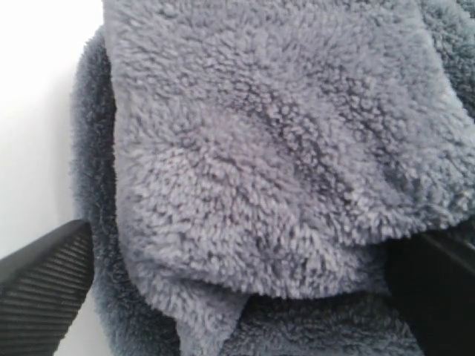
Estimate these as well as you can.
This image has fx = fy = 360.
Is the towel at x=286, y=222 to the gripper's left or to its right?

Right

